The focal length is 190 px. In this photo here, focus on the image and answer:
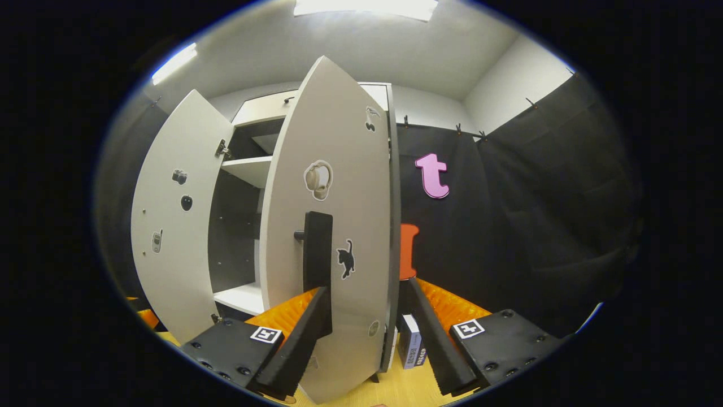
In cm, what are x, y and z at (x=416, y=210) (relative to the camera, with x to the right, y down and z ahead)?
(25.9, 1.6, 84.7)

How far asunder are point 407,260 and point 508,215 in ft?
2.094

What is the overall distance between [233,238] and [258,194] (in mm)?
253

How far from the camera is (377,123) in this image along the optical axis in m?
0.360

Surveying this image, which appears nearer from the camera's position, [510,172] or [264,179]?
[264,179]

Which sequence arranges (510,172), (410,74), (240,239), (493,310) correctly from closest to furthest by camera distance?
(240,239), (493,310), (510,172), (410,74)

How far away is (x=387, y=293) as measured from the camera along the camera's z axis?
0.317 meters

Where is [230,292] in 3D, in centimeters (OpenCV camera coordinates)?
(-44.7, 32.4, 41.3)

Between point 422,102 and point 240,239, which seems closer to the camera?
point 240,239

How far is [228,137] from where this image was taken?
40.7cm

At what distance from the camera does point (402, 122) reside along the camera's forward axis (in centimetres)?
106.9

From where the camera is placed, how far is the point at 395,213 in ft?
1.141

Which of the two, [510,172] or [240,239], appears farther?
[510,172]

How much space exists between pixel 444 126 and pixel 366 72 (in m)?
1.204

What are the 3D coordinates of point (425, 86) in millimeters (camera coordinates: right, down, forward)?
(806, -1778, 1722)

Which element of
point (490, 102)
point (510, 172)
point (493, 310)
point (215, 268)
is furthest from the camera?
point (490, 102)

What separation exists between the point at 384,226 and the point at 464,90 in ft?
8.530

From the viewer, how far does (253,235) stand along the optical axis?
2.098ft

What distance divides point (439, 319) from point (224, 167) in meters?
0.613

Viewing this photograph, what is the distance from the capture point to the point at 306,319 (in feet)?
0.289

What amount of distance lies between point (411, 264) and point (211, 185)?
85.8cm

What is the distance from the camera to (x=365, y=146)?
0.306 meters

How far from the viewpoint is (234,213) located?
50.9cm
